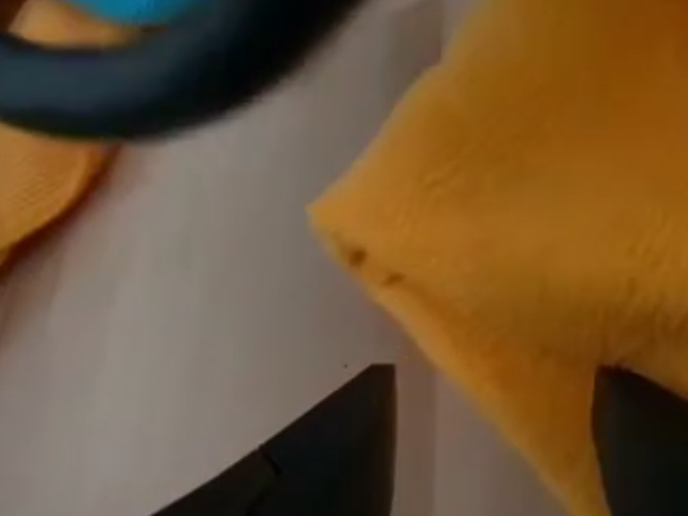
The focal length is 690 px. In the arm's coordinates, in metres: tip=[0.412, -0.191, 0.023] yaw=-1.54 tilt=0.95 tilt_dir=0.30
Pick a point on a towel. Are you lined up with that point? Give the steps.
Towel: at (559, 438)
Where the gripper would land if it went straight down: (528, 430)
Error right in the picture ≈ 0.005 m
Error up in the picture ≈ -0.001 m
Picture right, in the arm's axes = (cos(yaw), sin(yaw)) = (cos(-1.54), sin(-1.54)) = (0.031, -1.000)
Picture up, in the arm's axes = (-sin(yaw), cos(yaw)) = (1.000, 0.031)
Move = error right × picture right + error up × picture up = 0.005 × (0.031, -1.000) + (-0.001) × (1.000, 0.031) = (-0.001, -0.005) m
Goal = tip + move = (0.412, -0.191) + (-0.001, -0.005) = (0.411, -0.196) m
Distance to move = √((-0.001)² + (-0.005)²) = 0.005 m
Lined up (within 0.02 m)? 0.005 < 0.02, so yes
